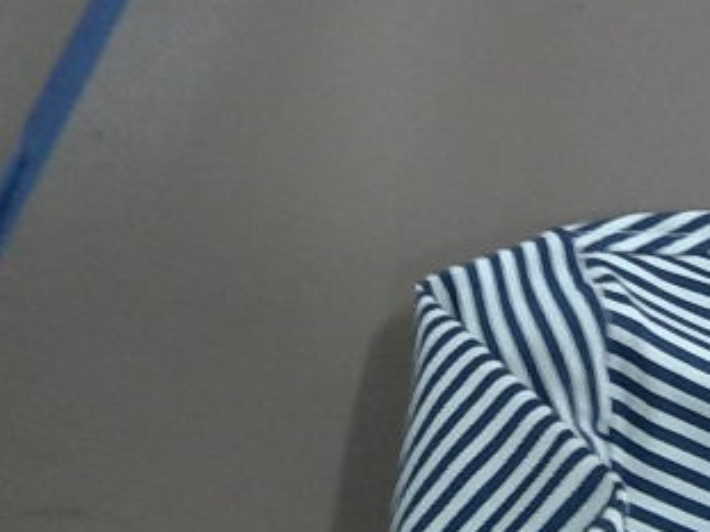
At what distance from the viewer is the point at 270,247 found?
267 mm

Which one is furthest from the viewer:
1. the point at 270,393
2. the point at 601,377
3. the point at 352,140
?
the point at 352,140

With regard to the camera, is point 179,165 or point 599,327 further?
point 179,165

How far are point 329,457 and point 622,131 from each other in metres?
0.113

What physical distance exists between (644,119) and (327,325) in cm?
9.9

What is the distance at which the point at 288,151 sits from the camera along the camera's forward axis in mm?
277

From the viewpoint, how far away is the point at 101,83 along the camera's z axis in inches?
11.33

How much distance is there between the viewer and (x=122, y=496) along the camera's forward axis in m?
0.247

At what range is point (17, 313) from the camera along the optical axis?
0.870 ft

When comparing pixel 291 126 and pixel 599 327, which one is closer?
pixel 599 327

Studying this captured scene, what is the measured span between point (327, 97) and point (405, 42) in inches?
1.04

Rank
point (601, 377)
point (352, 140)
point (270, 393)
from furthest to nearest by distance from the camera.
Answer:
point (352, 140), point (270, 393), point (601, 377)

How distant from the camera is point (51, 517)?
0.247 meters

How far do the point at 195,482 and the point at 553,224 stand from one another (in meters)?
0.106

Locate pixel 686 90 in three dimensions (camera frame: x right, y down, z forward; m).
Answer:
(0.088, -0.047, 0.277)

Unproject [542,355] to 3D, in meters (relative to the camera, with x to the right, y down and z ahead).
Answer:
(0.041, 0.020, 0.232)

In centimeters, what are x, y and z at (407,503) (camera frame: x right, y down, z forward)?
(1.0, 4.7, 21.1)

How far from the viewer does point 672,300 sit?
0.826ft

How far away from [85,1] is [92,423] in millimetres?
116

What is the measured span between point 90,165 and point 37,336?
0.046 m

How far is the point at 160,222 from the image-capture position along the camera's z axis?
0.892ft

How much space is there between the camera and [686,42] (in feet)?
0.926

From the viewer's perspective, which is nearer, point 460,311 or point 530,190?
point 460,311
